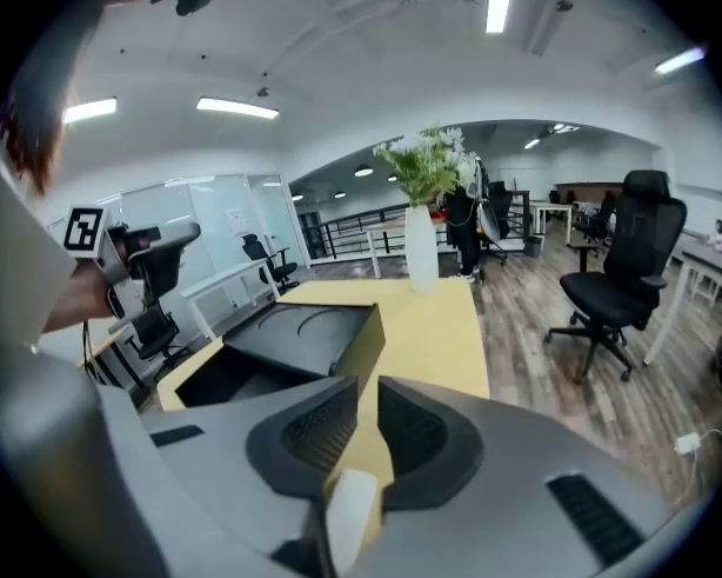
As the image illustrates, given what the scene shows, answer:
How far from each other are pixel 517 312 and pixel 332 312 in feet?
5.375

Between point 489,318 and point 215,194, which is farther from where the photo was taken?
point 215,194

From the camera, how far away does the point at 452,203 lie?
1538 millimetres

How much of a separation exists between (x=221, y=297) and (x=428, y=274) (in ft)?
10.233

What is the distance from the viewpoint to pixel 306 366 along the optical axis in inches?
7.25

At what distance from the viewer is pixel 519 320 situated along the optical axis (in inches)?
43.51

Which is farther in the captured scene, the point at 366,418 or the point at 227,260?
the point at 227,260

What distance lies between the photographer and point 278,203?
133.22 inches

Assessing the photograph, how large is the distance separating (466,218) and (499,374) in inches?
55.71

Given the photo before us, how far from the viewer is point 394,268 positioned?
2.721 meters

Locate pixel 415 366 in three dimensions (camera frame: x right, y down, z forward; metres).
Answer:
(0.078, 0.111, 0.235)

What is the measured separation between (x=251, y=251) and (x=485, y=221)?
294.9 cm

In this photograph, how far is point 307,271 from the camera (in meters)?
3.819

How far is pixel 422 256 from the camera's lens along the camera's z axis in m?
0.371

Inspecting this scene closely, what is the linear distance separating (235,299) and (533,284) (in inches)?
161.87

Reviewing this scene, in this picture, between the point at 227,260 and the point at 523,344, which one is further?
the point at 227,260

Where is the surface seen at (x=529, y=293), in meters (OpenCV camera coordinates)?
(1.666, 0.043, 1.347)

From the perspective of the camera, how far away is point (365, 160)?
15.411 feet

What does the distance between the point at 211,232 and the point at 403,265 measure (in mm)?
3131

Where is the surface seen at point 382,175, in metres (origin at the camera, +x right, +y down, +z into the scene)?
(0.635, -3.419, 4.831)

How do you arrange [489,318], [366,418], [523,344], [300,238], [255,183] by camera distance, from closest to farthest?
1. [366,418]
2. [523,344]
3. [489,318]
4. [255,183]
5. [300,238]

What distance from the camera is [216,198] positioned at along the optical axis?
2.287 metres

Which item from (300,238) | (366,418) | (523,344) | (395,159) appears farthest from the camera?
(300,238)
